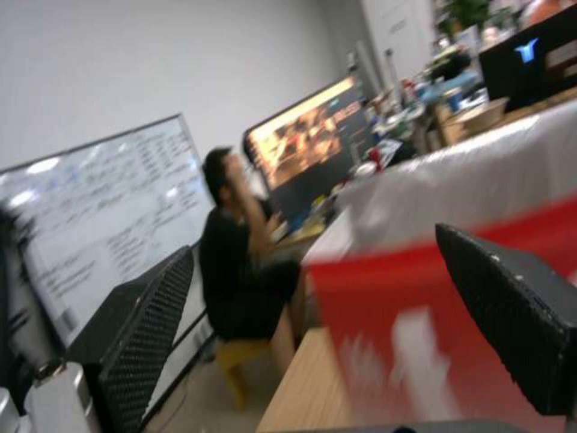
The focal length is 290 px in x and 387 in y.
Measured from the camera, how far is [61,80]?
6.692 feet

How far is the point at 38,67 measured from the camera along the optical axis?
1.951m

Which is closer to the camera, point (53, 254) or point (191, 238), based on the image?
point (53, 254)

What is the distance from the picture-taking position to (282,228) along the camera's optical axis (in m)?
1.553

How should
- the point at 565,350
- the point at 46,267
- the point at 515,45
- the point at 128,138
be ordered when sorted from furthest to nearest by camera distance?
the point at 128,138, the point at 46,267, the point at 515,45, the point at 565,350

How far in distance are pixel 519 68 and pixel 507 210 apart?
1.258 meters

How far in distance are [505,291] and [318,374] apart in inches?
23.69

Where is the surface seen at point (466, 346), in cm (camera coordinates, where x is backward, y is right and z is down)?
(-20.3, 12.6, 6.7)

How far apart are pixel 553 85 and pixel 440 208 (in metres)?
1.337

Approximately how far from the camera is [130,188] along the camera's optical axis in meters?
2.215

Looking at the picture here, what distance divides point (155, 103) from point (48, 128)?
0.824 metres

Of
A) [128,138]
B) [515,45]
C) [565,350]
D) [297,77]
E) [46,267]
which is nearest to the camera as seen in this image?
[565,350]

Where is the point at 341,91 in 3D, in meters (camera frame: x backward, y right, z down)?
(-1.420, 0.265, -0.466)

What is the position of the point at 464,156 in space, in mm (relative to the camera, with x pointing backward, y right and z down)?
(-333, 203, -54)

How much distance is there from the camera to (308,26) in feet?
16.507

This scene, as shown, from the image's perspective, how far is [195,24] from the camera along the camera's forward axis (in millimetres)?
3081

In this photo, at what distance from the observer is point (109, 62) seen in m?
2.318

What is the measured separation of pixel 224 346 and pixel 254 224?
2.083 ft

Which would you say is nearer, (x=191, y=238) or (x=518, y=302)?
(x=518, y=302)

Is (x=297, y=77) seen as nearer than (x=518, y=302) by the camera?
No

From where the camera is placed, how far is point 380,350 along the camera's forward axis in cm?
24.9

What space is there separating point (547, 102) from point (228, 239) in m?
1.544

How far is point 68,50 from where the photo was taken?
2.113 m
